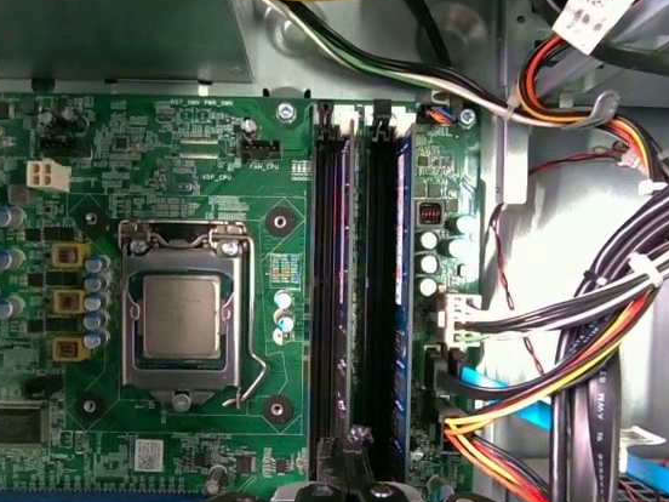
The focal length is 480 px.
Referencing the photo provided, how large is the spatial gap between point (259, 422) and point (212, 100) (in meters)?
0.130

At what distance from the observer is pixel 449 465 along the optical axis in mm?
193

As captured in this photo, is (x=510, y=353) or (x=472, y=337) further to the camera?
(x=510, y=353)

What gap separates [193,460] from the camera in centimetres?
18.6

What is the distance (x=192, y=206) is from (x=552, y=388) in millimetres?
143

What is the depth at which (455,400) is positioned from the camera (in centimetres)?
18.4

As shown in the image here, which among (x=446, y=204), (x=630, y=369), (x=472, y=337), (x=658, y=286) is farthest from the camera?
(x=630, y=369)

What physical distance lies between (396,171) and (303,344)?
0.076 m

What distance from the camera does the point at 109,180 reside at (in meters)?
0.188

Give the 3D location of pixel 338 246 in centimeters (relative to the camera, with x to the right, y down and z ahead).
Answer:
(0.2, -0.2, 18.8)

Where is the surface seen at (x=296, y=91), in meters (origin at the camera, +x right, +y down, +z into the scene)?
(-0.016, -0.067, 0.203)

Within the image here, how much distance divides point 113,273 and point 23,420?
0.069 m

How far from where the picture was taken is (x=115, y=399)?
185mm

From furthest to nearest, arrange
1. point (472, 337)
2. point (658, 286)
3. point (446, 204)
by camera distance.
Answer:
point (446, 204), point (472, 337), point (658, 286)

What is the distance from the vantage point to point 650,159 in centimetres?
16.6

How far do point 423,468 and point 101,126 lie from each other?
0.617 ft

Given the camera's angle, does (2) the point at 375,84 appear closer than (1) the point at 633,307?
No

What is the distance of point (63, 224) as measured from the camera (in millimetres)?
186

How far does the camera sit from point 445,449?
0.191m

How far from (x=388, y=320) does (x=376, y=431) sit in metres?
0.044

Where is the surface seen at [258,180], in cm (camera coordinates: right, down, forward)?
(-3.0, -2.8, 19.2)

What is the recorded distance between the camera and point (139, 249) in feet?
0.608

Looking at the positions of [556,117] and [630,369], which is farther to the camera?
[630,369]
